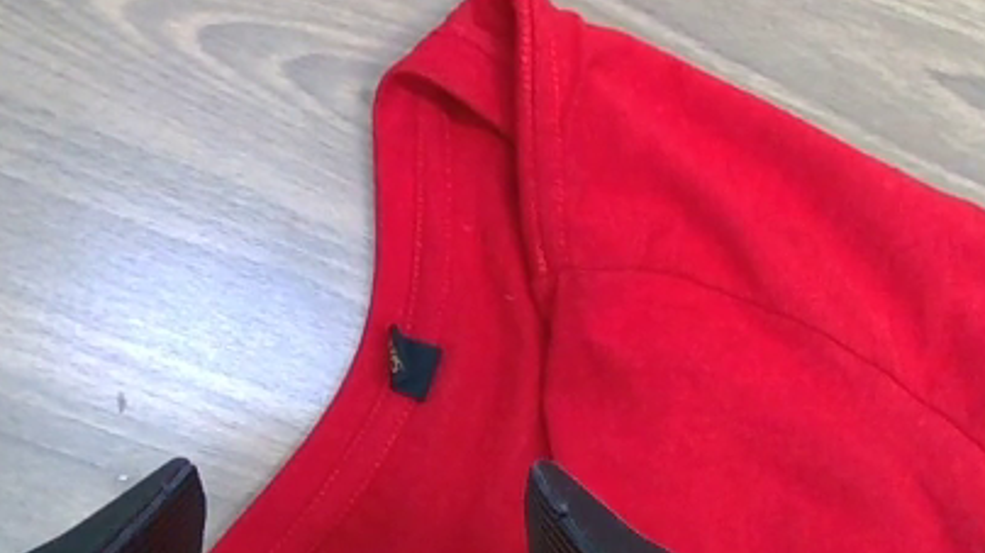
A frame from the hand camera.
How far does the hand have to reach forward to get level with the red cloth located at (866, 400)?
0.091 metres
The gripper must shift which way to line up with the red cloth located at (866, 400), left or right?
right
